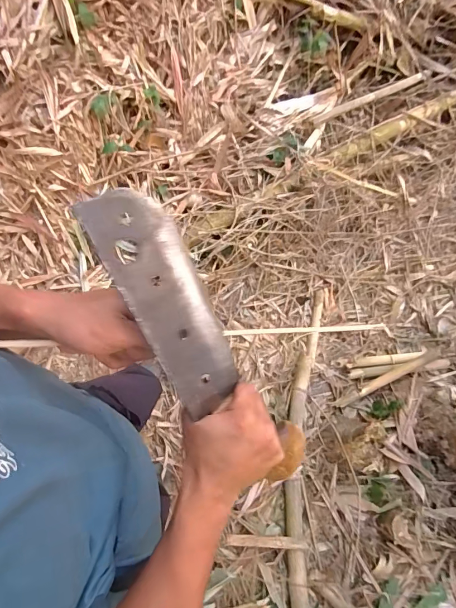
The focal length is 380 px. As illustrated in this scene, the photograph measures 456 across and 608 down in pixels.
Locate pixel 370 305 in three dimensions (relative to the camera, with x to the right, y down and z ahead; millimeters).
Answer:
(649, 20, 1807)

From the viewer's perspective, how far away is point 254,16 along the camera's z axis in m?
1.908

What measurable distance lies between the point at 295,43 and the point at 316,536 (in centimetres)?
224.8

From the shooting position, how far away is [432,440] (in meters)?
1.399

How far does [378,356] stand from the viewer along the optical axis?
1.659m

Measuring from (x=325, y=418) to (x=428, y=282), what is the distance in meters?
0.855

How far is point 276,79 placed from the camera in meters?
1.911

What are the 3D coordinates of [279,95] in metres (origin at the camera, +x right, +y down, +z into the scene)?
(0.230, -0.942, 1.883)

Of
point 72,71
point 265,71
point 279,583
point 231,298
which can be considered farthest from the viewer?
point 265,71

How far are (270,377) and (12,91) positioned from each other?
1.343 m

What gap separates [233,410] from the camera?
345 millimetres

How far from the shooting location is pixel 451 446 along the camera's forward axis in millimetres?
1339

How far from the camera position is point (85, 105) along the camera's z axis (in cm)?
134.4

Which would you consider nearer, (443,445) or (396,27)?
(443,445)

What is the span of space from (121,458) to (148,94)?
1.519m

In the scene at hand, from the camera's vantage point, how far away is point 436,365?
1666 mm

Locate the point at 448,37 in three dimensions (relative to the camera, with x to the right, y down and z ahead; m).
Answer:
(1.132, -1.361, 2.227)

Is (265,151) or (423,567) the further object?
(265,151)

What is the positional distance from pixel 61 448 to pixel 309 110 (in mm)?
1927

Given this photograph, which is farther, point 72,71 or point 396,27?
point 396,27

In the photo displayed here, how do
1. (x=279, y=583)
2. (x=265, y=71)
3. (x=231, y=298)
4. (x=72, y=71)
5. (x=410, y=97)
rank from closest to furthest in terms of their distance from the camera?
(x=279, y=583) < (x=72, y=71) < (x=231, y=298) < (x=265, y=71) < (x=410, y=97)

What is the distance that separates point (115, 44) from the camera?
1.485 m

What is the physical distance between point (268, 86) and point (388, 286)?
1066 millimetres
